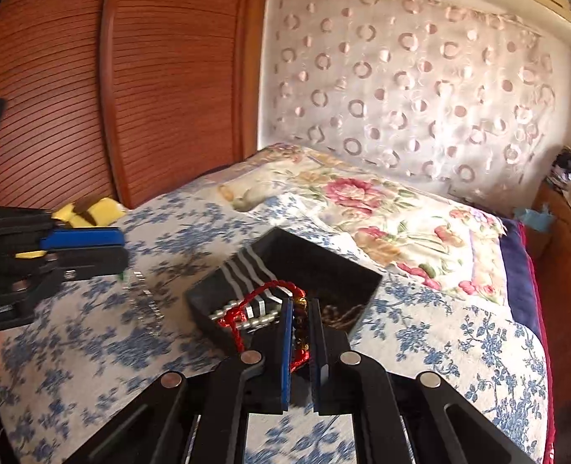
which one is more distant the bedspread seen at column 92, row 338 or the wooden wardrobe seen at column 113, row 101 Answer: the wooden wardrobe
which one is more distant the surface at column 474, row 423 or the surface at column 342, row 402 Answer: the surface at column 342, row 402
which one is more distant the surface at column 116, row 334 or the surface at column 398, row 247 Answer: the surface at column 398, row 247
